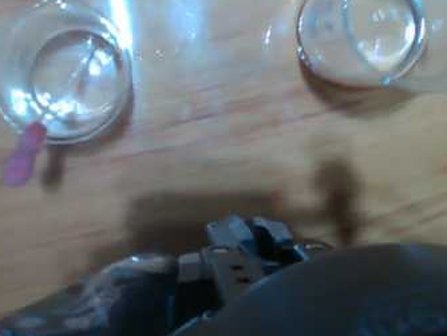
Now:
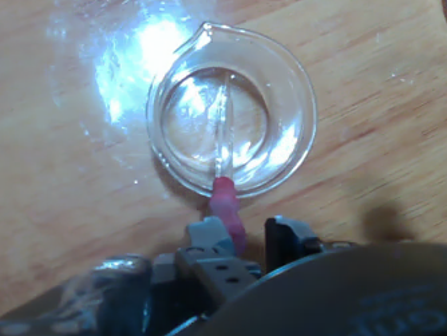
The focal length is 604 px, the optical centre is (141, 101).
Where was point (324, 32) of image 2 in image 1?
[191, 23]
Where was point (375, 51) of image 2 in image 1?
[230, 50]
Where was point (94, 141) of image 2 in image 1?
out of view
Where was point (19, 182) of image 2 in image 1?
out of view
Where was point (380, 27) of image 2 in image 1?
[240, 30]
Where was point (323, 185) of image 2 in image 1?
[157, 152]
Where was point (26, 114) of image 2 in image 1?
out of view
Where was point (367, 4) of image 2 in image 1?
[234, 8]
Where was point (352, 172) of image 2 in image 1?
[184, 147]
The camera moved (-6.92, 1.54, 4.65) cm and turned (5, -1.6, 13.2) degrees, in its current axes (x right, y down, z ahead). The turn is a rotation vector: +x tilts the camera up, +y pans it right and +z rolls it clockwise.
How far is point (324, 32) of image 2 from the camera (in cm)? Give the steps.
In image 1: (191, 23)
Lens distortion: small
Without the rotation = (191, 23) rotated by (-5, 1.6, -13.2) degrees = (194, 64)
Shift in x = 194 − 324 = -130 px
Pixels from centre = 194 − 141 = 53 px
Depth = (focal length × move right − pixels from centre × move ahead) ÷ shift = (604 × (-6.92) − 53 × 4.65) ÷ (-130) = (-4179.68 − 246.45) ÷ (-130) = -4426.13 ÷ (-130) = 34.0 cm
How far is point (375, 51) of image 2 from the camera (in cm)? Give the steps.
In image 1: (230, 50)
Lens distortion: small
Without the rotation = (230, 50) rotated by (-5, 1.6, -13.2) degrees = (239, 81)
Shift in x = 239 − 375 = -136 px
Pixels from centre = 239 − 141 = 98 px
Depth = (focal length × move right − pixels from centre × move ahead) ÷ shift = (604 × (-6.92) − 98 × 4.65) ÷ (-136) = (-4179.68 − 455.7) ÷ (-136) = -4635.38 ÷ (-136) = 34.1 cm
